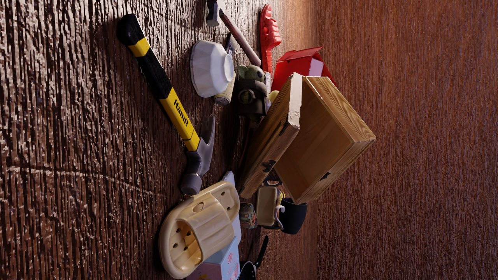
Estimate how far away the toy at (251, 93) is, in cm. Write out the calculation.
Edges: (251, 64), (252, 122)
Physical size ≈ 15.4 cm
Apparent size = √((252 - 251)² + (122 - 64)²) = 58 px
Focal length ≈ 360 px
Distance from the camera = focal length · physical size / apparent size = 360 · 15.4 / 58 = 95.6 cm
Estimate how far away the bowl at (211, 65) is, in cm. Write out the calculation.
Edges: (206, 40), (206, 97)
Physical size ≈ 11.6 cm
Apparent size = 97 - 40 = 57 px
Distance from the camera = focal length · physical size / apparent size = 360 · 11.6 / 57 = 73.3 cm
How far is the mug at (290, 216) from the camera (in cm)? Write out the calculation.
Edges: (290, 198), (283, 232)
Physical size ≈ 10.9 cm
Apparent size = √((290 - 283)² + (232 - 198)²) = 35 px
Distance from the camera = focal length · physical size / apparent size = 360 · 10.9 / 35 = 112.1 cm
